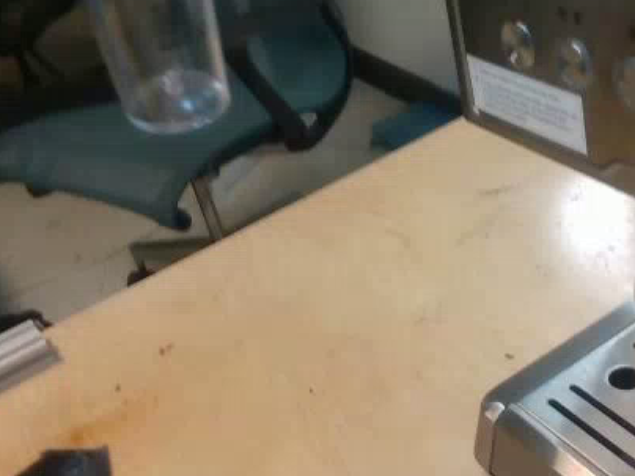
Query: Depth-wise, which is further back, the spot at pixel 134,374 or the spot at pixel 367,13?
Result: The spot at pixel 367,13, I'd say.
Query: Is the spot at pixel 90,300 set back farther from the camera than the spot at pixel 84,324?
Result: yes
Query: distance from camera to the spot at pixel 541,277? No need to be exact.
Result: Estimated at 0.68 meters.
Query: Work out how far the spot at pixel 395,336 is from the camera's viewpoint. No need to be exact.
Result: That's 0.67 meters.
Query: How much distance separates the camera from the spot at pixel 159,454? No need to be exact.
Result: About 0.63 meters.
Query: How long would a straight line from the spot at pixel 90,300 to the spot at pixel 541,277 be? No need to be exact.
Result: It's about 1.60 meters.
Query: Give me the direct distance from the spot at pixel 395,336 to the spot at pixel 84,324. No need to be exact.
Result: ~0.26 meters
